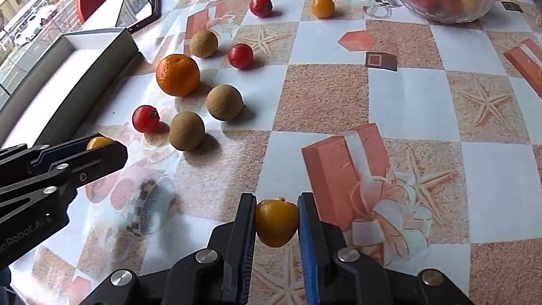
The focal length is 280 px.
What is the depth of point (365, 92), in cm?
19.2
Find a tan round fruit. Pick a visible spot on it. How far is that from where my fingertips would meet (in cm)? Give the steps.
Where the fingertips would meet: at (277, 209), depth ≈ 12.9 cm
Tan round fruit: at (225, 103), depth ≈ 18.8 cm
Forward = object depth − fingertip depth = 18.8 − 12.9 = 5.9 cm
Right of the fingertips ≈ -3.5 cm
Down from the fingertips ≈ -5.6 cm
Straight-line distance = √(forward² + right² + down²) = √(5.9² + (-3.5)² + (-5.6)²) = 8.9 cm
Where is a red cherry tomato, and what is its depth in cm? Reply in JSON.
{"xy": [146, 119], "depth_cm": 20.7}
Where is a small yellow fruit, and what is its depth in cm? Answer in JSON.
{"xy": [275, 216], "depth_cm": 10.7}
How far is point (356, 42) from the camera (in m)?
0.226
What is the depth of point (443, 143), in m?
0.156
